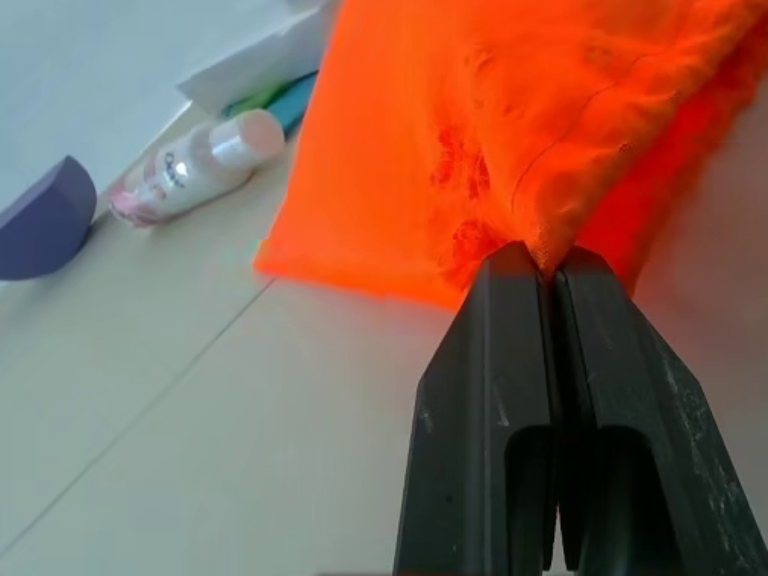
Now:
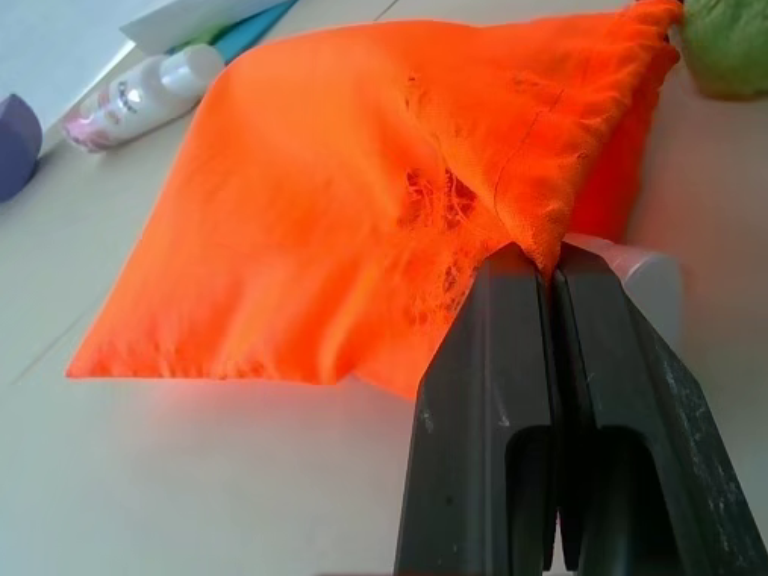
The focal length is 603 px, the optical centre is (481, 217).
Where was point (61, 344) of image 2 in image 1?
[71, 494]
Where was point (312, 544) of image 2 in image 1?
out of view
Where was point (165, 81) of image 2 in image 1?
[216, 151]
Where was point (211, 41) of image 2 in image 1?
[266, 104]
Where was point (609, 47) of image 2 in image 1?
moved
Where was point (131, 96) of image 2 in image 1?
[178, 169]
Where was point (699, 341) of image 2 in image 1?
out of view
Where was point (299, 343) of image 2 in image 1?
out of view
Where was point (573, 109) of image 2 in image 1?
moved
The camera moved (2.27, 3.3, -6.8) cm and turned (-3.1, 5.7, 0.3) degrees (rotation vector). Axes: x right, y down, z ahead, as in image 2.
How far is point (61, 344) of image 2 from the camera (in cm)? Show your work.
In image 1: (71, 494)
Lens distortion: small
With the camera's turn undone = (71, 494) rotated by (3.1, -5.7, -0.3) degrees = (-10, 477)
Parallax in y = 477 - 344 = 133 px
Pixels from centre = 477 - 217 = 260 px
Depth = (focal length * move down - pixels from centre * move ahead) / parallax = (603 * 3.3 - 260 * (-6.8)) / 133 = (1989.9 - (-1768)) / 133 = 3757.9 / 133 = 28.3 cm
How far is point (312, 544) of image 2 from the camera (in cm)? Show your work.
In image 1: out of view, so can't triangulate
Depth by eye ≈ 14.1 cm
